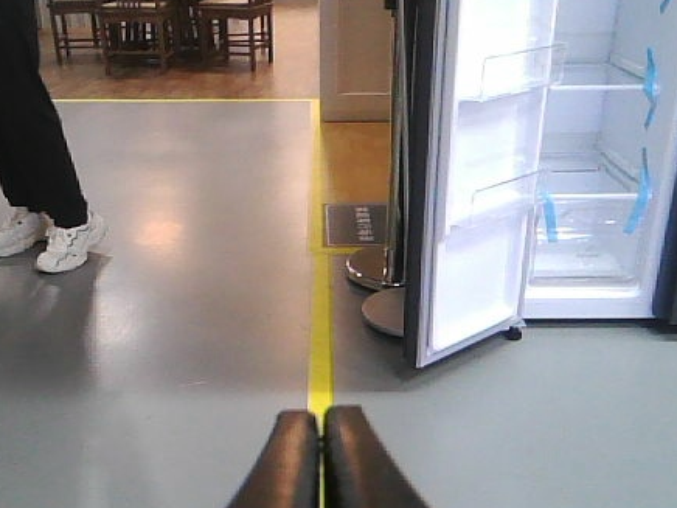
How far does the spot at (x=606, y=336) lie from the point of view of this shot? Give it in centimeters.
199.6 cm
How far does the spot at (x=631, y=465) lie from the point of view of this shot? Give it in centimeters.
152.6 cm
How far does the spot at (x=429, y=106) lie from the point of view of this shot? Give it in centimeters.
152.6 cm
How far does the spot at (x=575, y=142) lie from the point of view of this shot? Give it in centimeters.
231.7 cm
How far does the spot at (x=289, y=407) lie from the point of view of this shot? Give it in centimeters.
171.2 cm
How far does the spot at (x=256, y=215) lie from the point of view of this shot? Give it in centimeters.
285.6 cm
